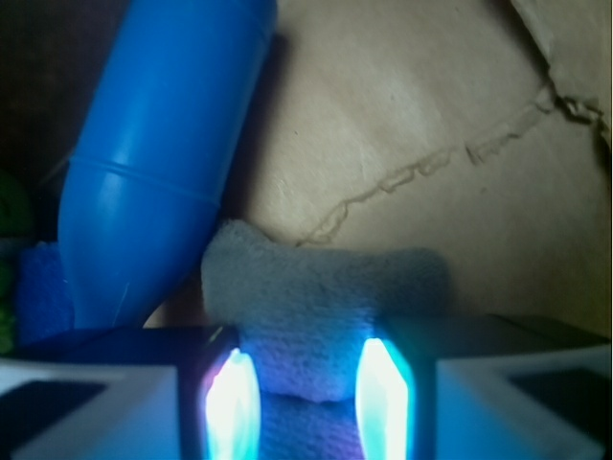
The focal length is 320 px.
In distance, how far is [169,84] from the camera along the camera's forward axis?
63mm

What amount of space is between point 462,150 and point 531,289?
40 millimetres

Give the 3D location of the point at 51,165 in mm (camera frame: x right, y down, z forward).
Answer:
(-77, -22, 96)

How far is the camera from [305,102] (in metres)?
0.086

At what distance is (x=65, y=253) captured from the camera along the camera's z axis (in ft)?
0.225

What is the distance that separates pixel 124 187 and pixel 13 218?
1.75 inches

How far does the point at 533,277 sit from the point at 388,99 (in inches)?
2.35

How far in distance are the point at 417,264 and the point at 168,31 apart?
0.251 ft

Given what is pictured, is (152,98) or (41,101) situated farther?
(41,101)

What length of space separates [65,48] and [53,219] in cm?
5.3

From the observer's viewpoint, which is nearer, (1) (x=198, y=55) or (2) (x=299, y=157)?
(1) (x=198, y=55)

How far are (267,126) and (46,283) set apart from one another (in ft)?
0.238

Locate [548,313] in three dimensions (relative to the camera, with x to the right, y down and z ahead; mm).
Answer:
(67, 21, 77)

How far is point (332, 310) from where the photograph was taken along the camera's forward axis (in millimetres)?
76

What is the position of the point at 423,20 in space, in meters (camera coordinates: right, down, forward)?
(0.035, -0.057, 0.080)

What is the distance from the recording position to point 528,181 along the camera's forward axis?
0.077 m

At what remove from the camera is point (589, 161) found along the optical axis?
0.074 metres

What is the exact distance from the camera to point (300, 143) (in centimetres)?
8.6

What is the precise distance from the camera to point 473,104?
3.08 inches

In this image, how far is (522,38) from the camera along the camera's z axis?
7.5 centimetres
